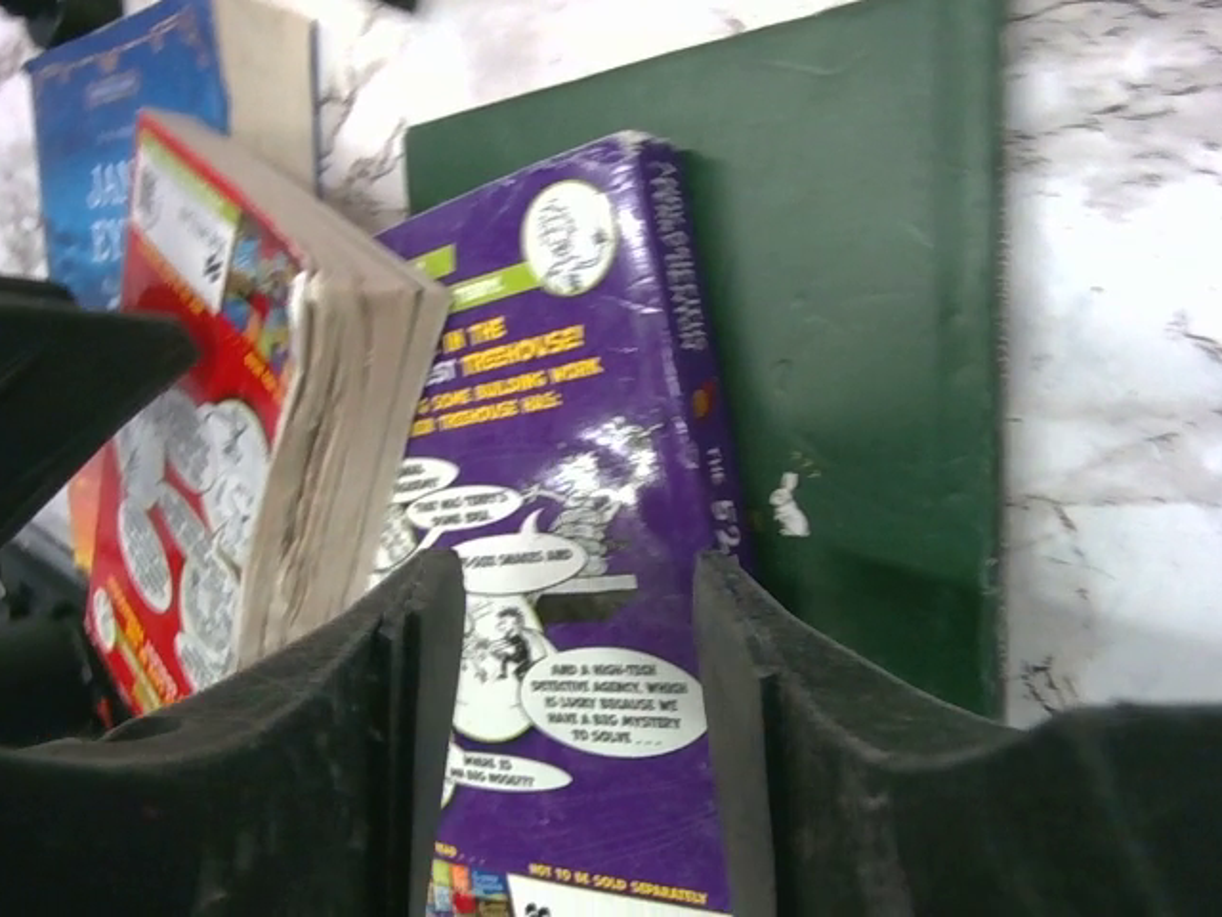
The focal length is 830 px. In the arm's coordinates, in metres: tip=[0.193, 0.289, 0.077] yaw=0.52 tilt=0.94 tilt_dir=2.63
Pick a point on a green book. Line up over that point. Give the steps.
Green book: pixel (829, 113)
Going straight down, the gripper lands at: (658, 542)
Offset right in the image ~ 0.028 m
Offset up in the image ~ 0.085 m
Image right, in the arm's axes = (cos(yaw), sin(yaw)) = (cos(0.52), sin(0.52)) = (0.868, 0.497)
Image up, in the arm's axes = (-sin(yaw), cos(yaw)) = (-0.497, 0.868)
Move = offset right * image right + offset up * image up = 0.028 * (0.868, 0.497) + 0.085 * (-0.497, 0.868) = (-0.018, 0.088) m
Goal = tip + move = (0.193, 0.289) + (-0.018, 0.088) = (0.175, 0.377) m
Distance to move = sqrt((-0.018)**2 + 0.088**2) = 0.090 m
Already lined up (within 0.02 m)? 0.090 >= 0.02, so no
